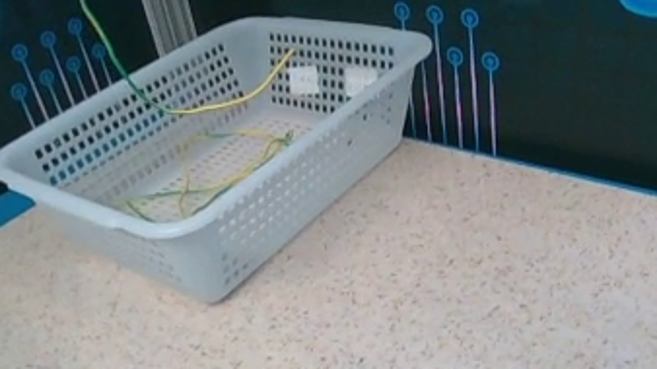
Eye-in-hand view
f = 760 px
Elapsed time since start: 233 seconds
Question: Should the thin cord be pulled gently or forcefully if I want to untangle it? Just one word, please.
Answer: Gently

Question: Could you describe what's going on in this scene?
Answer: A pale plastic basket with a grid of holes sits on a light speckled surface, with a green and yellow wire running down into it. Behind it is a dark backdrop decorated with blue circles on thin lines.

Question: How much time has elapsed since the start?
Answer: 233 seconds

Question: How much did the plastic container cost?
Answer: The photo can't tell me that.

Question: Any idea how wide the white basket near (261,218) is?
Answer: 14.0 inches

